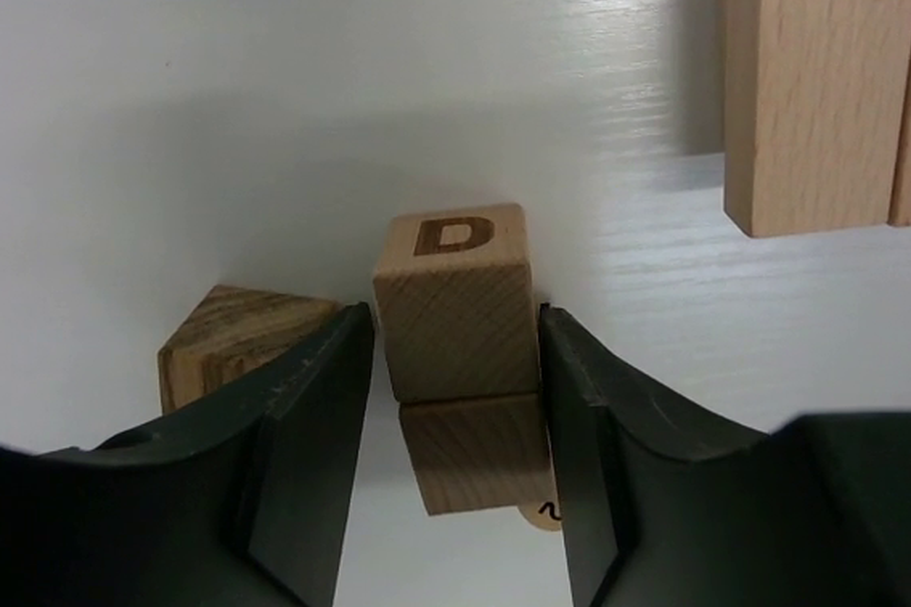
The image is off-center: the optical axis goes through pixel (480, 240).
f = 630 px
[request] How far and in which direction is the tower from the gripper's fingertips? Give it as x, y, z in cm using camera axes x right, y down, z forward.
[reply] 6.3, -5.1, -5.1
